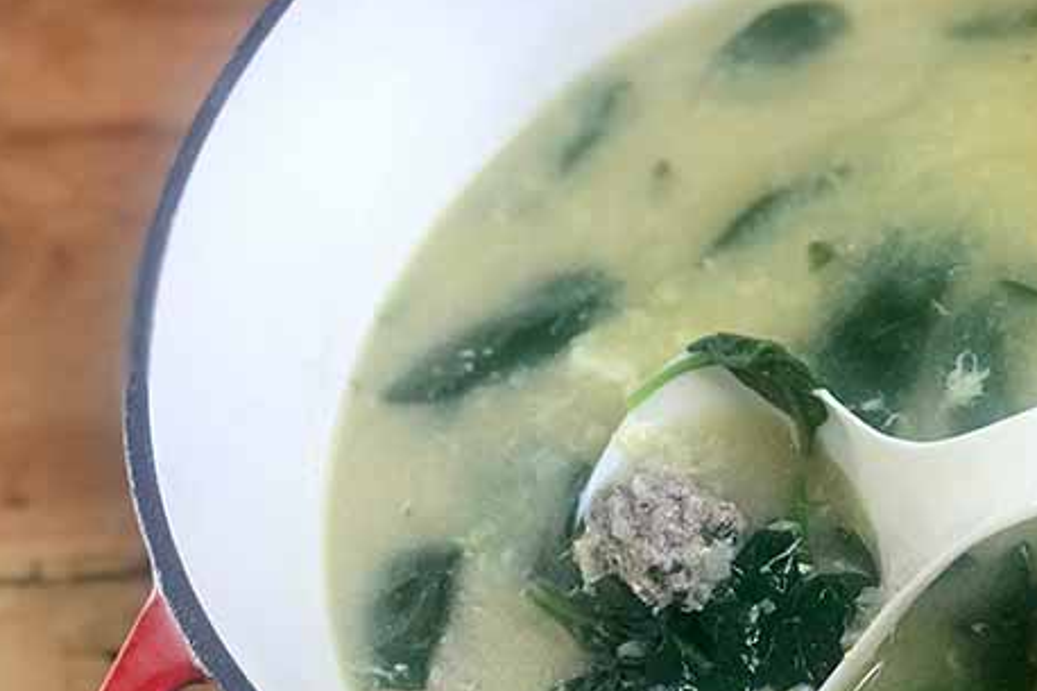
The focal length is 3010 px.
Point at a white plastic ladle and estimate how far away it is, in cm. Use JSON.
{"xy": [1033, 458], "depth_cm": 60.2}
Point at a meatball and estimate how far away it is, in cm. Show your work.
Pixel: (662, 540)
Edge pixels: (585, 533), (736, 547)
Apparent size = √((736 − 585)² + (547 − 533)²) = 152 px
True size ≈ 3.3 cm
Distance = focal length × true size / apparent size = 3010 × 3.3 / 152 = 65.3 cm
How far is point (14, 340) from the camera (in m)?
0.828
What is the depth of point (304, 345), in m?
0.748
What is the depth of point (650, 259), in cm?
75.1
